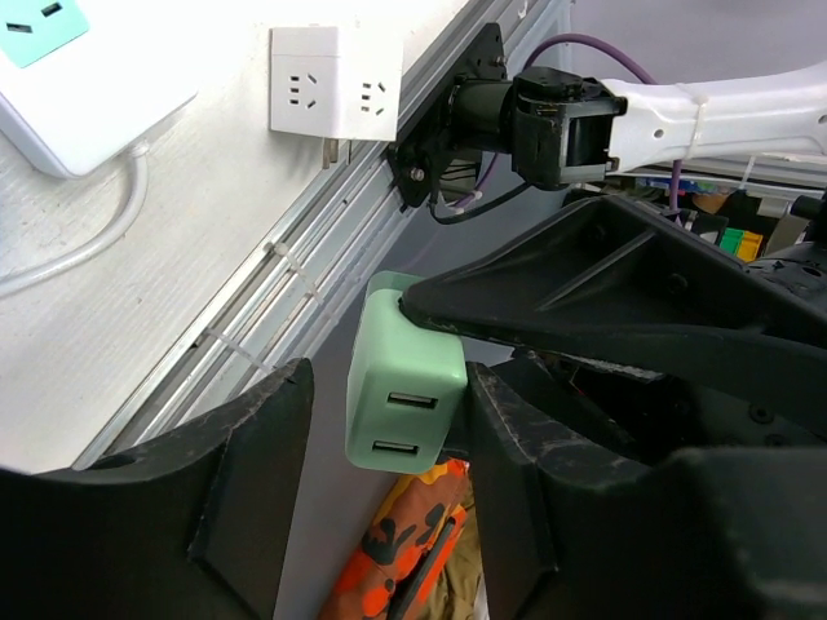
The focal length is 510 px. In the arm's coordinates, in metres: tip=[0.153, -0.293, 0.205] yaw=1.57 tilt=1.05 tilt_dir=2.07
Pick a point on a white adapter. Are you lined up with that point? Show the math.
White adapter: at (334, 74)
Spot straight below the gripper: (74, 256)
Gap right in the picture ≈ 0.133 m
Gap up in the picture ≈ 0.077 m
Picture right, in the arm's axes = (cos(yaw), sin(yaw)) = (cos(1.57), sin(1.57)) = (0.001, 1.000)
Picture up, in the arm's axes = (-sin(yaw), cos(yaw)) = (-1.000, 0.001)
Move = gap right × picture right + gap up × picture up = 0.133 × (0.001, 1.000) + 0.077 × (-1.000, 0.001) = (-0.077, 0.133) m
Target = tip + move = (0.153, -0.293) + (-0.077, 0.133) = (0.076, -0.160) m
Length of the move = √((-0.077)² + 0.133²) = 0.154 m
Lined up (within 0.02 m)? 0.154 ≥ 0.02, so no
